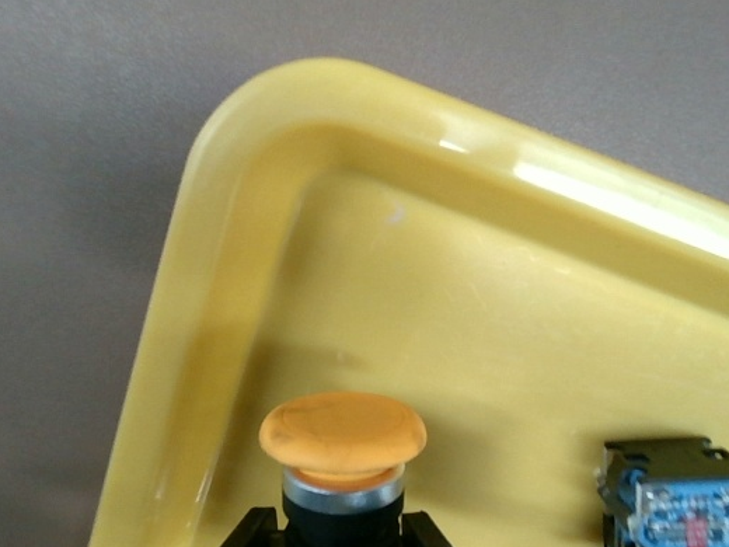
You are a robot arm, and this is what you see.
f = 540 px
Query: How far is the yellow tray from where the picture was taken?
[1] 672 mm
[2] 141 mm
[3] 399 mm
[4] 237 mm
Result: [2]
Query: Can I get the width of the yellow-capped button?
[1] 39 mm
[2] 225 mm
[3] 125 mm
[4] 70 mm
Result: [1]
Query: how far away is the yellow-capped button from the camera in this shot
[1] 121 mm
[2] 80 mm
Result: [1]
